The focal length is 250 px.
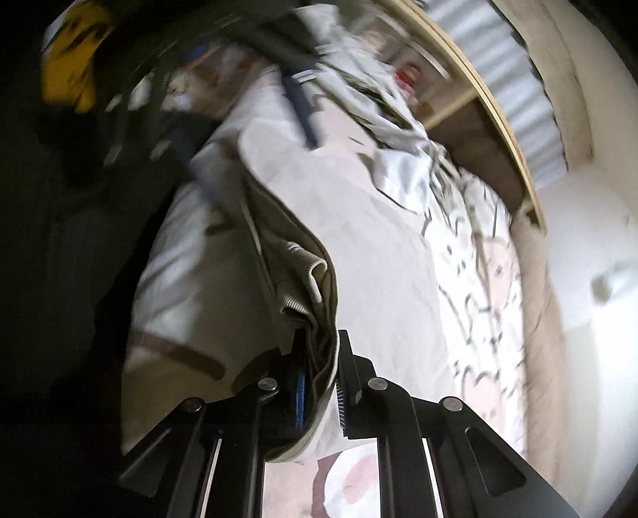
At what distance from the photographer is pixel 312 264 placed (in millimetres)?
109

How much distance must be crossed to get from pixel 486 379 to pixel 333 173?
50.7cm

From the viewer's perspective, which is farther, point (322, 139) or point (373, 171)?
point (373, 171)

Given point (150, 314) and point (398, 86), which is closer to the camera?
point (150, 314)

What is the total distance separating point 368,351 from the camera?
20.7 centimetres

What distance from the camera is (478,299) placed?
21.09 inches

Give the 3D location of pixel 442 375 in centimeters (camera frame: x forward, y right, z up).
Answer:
(27.8, 16.0, -13.6)

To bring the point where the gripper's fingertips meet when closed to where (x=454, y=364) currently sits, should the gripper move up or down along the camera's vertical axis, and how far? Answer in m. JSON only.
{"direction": "down", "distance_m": 0.110}

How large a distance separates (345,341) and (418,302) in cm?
22.4

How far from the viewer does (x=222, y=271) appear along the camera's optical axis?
15.6cm

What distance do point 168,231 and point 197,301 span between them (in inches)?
2.27

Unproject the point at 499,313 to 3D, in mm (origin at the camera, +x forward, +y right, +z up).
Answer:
(613, 556, -127)

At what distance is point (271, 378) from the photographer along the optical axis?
8.0 cm

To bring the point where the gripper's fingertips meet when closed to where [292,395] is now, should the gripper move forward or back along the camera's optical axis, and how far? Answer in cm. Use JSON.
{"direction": "back", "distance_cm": 5.5}

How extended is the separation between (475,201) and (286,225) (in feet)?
2.727

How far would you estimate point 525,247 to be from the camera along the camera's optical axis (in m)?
0.796

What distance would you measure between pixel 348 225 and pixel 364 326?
103 mm

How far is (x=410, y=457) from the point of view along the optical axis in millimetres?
45

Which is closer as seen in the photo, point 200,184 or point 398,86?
point 200,184

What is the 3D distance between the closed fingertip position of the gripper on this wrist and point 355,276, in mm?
111

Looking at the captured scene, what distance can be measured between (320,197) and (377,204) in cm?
11.1

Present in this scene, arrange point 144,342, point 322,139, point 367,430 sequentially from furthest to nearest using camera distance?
point 322,139 > point 144,342 > point 367,430

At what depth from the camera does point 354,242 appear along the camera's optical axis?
9.71 inches

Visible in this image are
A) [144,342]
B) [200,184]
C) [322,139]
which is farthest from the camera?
[322,139]

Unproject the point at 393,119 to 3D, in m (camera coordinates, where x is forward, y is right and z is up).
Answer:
(0.397, 0.140, 0.301)

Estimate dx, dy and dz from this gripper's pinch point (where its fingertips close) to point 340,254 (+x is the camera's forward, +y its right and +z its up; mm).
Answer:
(97, 16, 53)

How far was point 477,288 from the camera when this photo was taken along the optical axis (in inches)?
21.91
